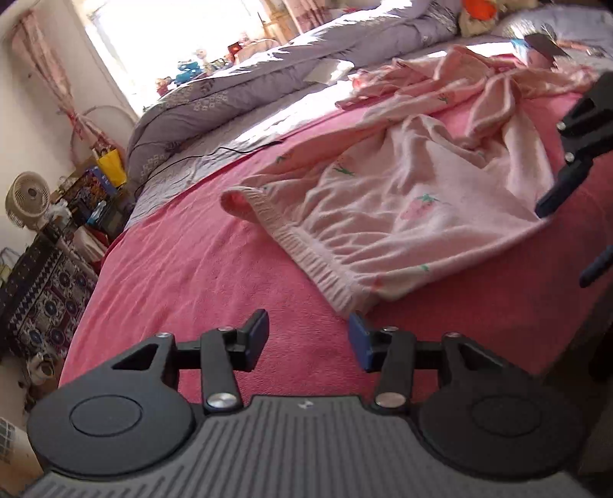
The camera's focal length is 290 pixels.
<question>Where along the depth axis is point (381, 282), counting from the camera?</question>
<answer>15.5 cm.</answer>
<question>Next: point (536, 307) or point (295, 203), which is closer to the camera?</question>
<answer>Point (536, 307).</answer>
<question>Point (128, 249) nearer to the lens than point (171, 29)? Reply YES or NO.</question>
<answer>YES.</answer>
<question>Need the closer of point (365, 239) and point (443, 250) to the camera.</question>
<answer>Point (443, 250).</answer>
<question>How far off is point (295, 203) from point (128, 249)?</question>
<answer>35.9 cm.</answer>
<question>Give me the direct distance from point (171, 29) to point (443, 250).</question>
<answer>343.7 cm.</answer>
